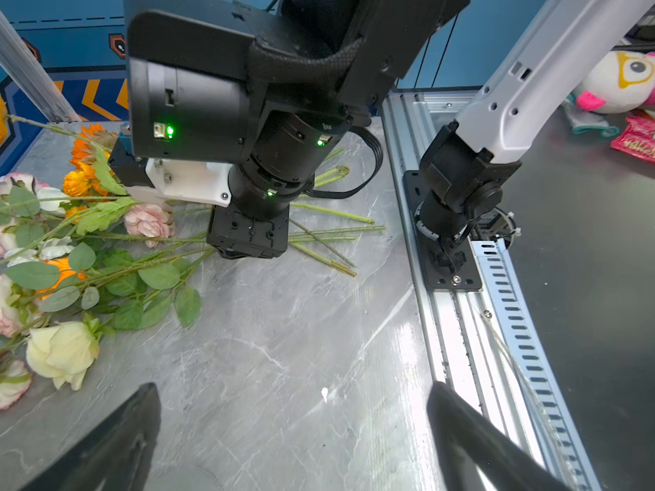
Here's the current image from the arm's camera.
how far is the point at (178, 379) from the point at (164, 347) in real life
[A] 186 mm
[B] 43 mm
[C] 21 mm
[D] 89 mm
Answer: [B]
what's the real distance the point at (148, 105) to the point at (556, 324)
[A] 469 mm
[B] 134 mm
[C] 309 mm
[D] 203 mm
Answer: [A]
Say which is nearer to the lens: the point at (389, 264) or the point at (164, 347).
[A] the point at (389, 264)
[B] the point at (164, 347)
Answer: [B]
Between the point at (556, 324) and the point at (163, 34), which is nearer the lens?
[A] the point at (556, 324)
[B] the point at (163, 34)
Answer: [B]
